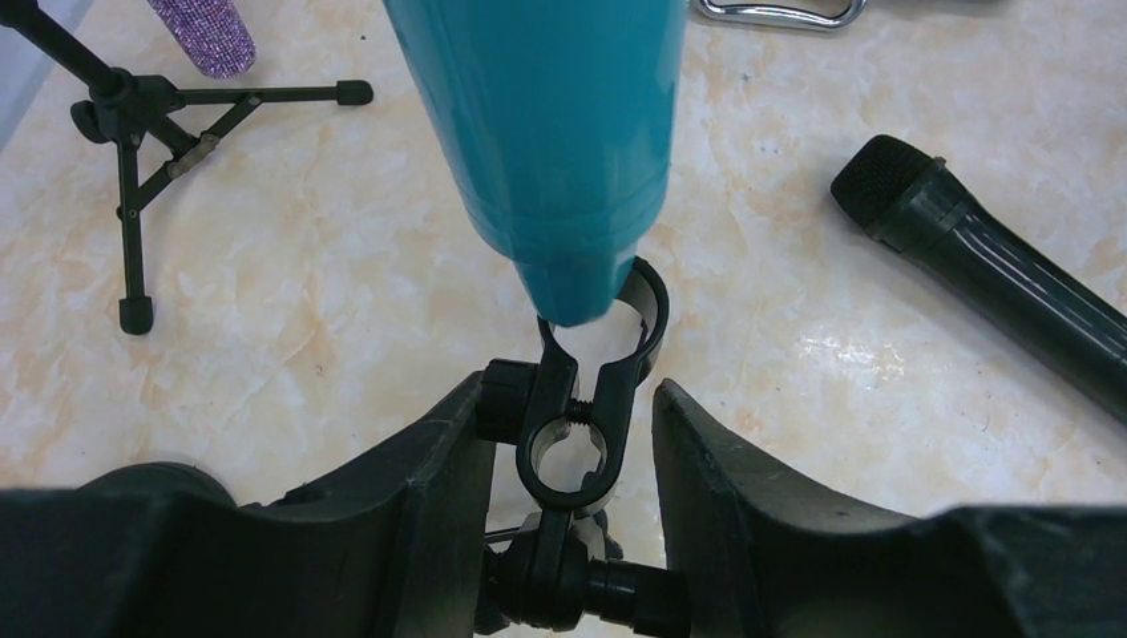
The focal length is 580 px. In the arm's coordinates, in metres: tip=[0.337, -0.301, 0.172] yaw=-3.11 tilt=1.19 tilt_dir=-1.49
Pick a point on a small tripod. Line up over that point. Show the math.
Small tripod: at (122, 113)
Where the gripper would land: (572, 393)
Offset right in the image: about -0.243 m
Offset up in the image: about 0.163 m
Image right, in the arm's axes = (cos(yaw), sin(yaw)) = (cos(-3.11), sin(-3.11)) = (-1.000, -0.032)
Image up, in the arm's axes = (-sin(yaw), cos(yaw)) = (0.032, -1.000)
Move = offset right * image right + offset up * image up = -0.243 * (-1.000, -0.032) + 0.163 * (0.032, -1.000) = (0.248, -0.155) m
Target = tip + move = (0.337, -0.301) + (0.248, -0.155) = (0.585, -0.456) m
Distance to move = sqrt(0.248^2 + (-0.155)^2) = 0.292 m
Lined up to begin with (within 0.02 m)? 0.292 >= 0.02, so no
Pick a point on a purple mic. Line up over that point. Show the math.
Purple mic: at (213, 27)
Where the gripper would land: (572, 393)
Offset right in the image: about -0.210 m
Offset up in the image: about 0.223 m
Image right, in the arm's axes = (cos(yaw), sin(yaw)) = (cos(-3.11), sin(-3.11)) = (-1.000, -0.032)
Image up, in the arm's axes = (-sin(yaw), cos(yaw)) = (0.032, -1.000)
Move = offset right * image right + offset up * image up = -0.210 * (-1.000, -0.032) + 0.223 * (0.032, -1.000) = (0.217, -0.216) m
Target = tip + move = (0.337, -0.301) + (0.217, -0.216) = (0.554, -0.517) m
Distance to move = sqrt(0.217^2 + (-0.216)^2) = 0.306 m
Lined up to begin with (within 0.02 m)? 0.306 >= 0.02, so no
